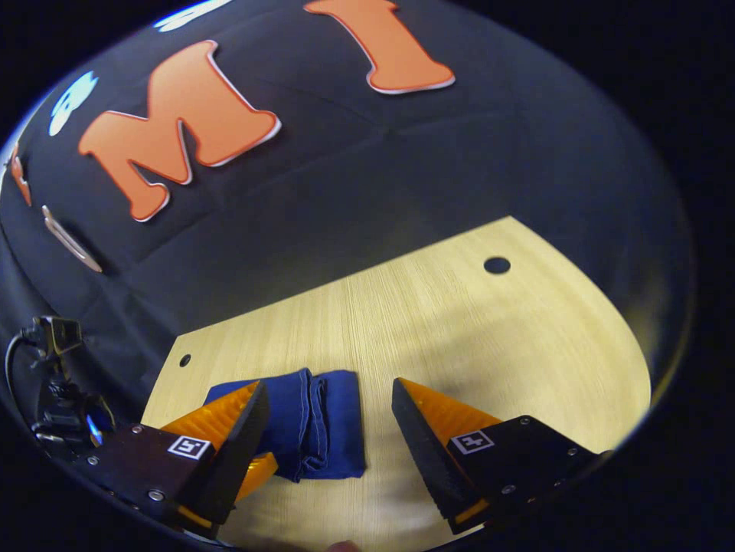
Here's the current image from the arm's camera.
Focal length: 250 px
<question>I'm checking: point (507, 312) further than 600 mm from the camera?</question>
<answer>no</answer>
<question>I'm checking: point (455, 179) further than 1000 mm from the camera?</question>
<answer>no</answer>
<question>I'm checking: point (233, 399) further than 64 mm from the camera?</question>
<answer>yes</answer>
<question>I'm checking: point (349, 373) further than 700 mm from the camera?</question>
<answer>no</answer>
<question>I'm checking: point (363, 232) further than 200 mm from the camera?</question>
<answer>yes</answer>
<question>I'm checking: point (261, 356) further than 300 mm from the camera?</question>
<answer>yes</answer>
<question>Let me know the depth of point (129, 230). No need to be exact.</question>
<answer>Estimated at 337 mm.</answer>
